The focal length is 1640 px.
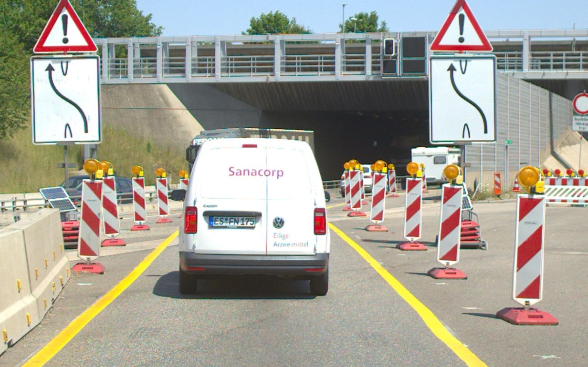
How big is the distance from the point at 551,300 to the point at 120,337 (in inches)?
253

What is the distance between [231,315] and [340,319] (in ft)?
3.77

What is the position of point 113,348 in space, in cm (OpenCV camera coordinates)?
(-151, 137, 1373)

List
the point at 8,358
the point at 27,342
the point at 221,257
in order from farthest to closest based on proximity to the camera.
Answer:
the point at 221,257, the point at 27,342, the point at 8,358

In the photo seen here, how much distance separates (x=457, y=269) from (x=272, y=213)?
23.3 ft

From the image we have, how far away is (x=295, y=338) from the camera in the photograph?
14717 millimetres

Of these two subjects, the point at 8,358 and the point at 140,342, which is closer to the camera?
the point at 8,358

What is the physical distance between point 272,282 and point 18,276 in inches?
210

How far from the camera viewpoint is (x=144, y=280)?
21279mm

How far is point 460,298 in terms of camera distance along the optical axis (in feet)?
63.0

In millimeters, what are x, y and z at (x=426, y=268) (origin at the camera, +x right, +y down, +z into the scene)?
(1986, 1255, 24409)

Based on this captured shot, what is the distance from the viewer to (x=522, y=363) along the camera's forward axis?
42.8 feet

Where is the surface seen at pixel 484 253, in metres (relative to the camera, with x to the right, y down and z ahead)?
(3.26, 1.20, 28.00)

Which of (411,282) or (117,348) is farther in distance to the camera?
(411,282)

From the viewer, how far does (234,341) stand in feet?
47.0

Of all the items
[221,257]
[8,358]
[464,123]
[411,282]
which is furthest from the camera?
[464,123]

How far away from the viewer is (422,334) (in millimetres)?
15994

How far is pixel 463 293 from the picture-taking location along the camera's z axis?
19.8m

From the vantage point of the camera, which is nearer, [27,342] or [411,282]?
[27,342]

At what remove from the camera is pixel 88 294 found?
18.8 metres

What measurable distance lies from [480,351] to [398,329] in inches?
77.5

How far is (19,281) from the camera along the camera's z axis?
45.8ft

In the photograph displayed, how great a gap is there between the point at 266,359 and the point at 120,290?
692cm
